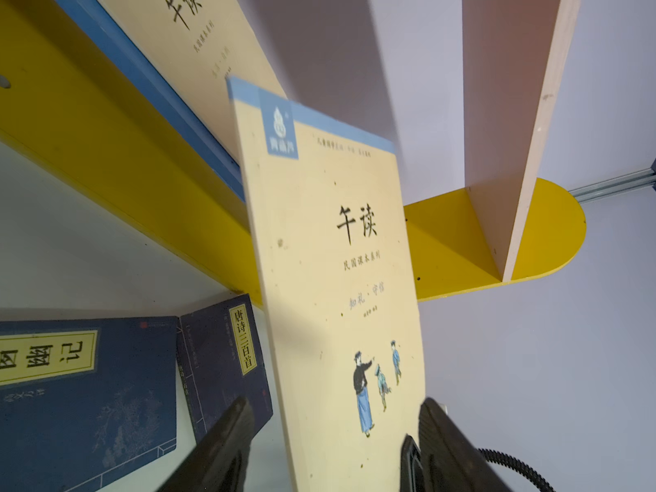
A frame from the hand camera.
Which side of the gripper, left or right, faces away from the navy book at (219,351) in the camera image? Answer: right
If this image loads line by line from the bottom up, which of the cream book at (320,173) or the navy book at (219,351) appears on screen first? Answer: the navy book
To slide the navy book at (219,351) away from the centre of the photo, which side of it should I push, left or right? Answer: right
